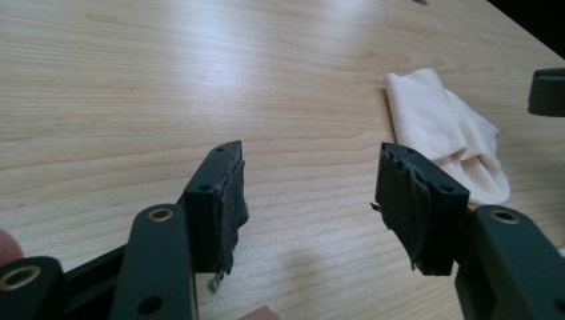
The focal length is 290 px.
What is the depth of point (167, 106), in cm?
14.4
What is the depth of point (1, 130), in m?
0.11
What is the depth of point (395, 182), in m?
0.09
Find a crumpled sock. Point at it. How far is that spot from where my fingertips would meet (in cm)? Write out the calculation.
Where the fingertips would meet: pixel (308, 165), depth ≈ 11.2 cm
Crumpled sock: pixel (445, 126), depth ≈ 18.9 cm
Forward = object depth − fingertip depth = 18.9 − 11.2 = 7.7 cm
Right of the fingertips ≈ 9.7 cm
Down from the fingertips ≈ -2.4 cm
Total distance = √(forward² + right² + down²) = √(7.7² + 9.7² + (-2.4)²) = 12.6 cm
